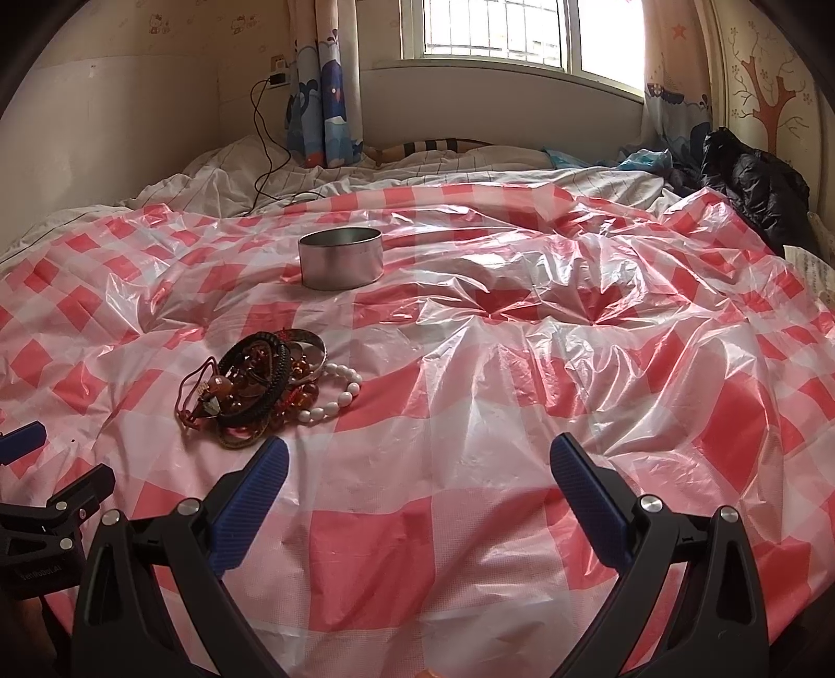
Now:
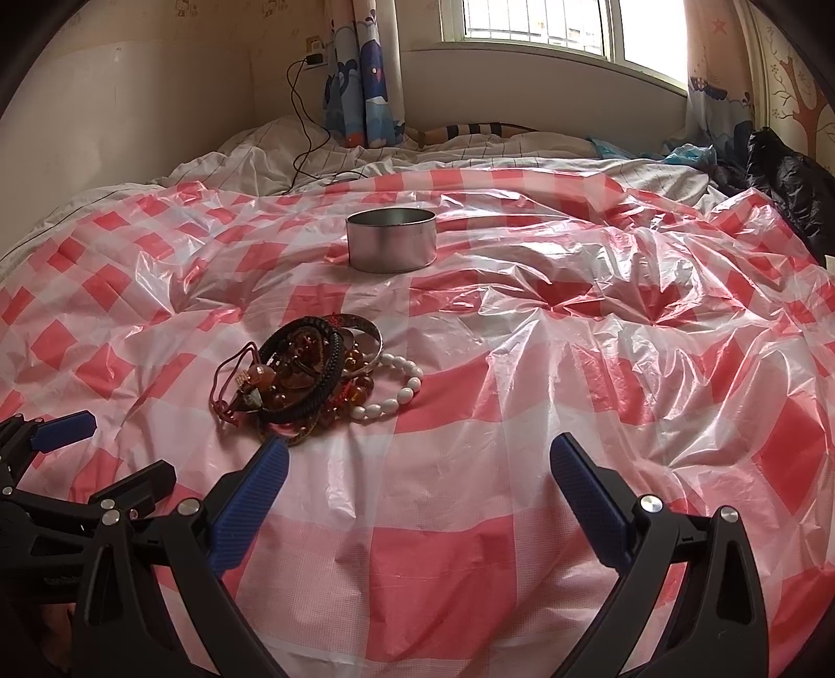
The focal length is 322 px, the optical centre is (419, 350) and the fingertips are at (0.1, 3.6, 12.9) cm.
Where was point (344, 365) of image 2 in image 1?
[292, 374]
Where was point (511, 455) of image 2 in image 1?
[434, 445]
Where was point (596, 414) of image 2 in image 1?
[521, 408]
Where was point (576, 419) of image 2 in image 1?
[499, 413]
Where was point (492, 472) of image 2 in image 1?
[418, 461]
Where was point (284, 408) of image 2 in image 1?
[238, 413]
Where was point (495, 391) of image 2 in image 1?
[424, 391]
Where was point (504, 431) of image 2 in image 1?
[431, 425]
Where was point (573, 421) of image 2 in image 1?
[495, 415]
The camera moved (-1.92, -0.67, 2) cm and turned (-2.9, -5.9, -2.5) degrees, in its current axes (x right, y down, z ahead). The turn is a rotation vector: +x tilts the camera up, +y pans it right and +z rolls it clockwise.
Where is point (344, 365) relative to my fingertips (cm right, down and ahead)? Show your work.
Match in image 1: (292, 374)
Lens distortion: too large to triangulate
Depth by eye ≈ 19.7 cm
Right of the camera = (x - centre x) · depth / focal length = (344 - 419) · 19.7 / 322 = -4.6 cm
Down from the camera = (y - centre y) · depth / focal length = (365 - 350) · 19.7 / 322 = 0.9 cm
Offset = (right, down, depth) - fingertips = (-4.6, 0.9, 19.7) - (0.1, 3.6, 12.9) = (-4.7, -2.7, 6.8) cm
Would the fingertips close on that exact spot? no
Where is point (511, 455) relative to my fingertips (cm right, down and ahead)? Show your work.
Match in image 1: (434, 445)
Lens distortion: too large to triangulate
Depth by eye ≈ 13.2 cm
Right of the camera ≈ 4.1 cm
Down from the camera ≈ 4.6 cm
Offset = (right, down, depth) - fingertips = (4.1, 4.6, 13.2) - (0.1, 3.6, 12.9) = (4.0, 1.0, 0.3) cm
Would the fingertips close on that exact spot? maybe
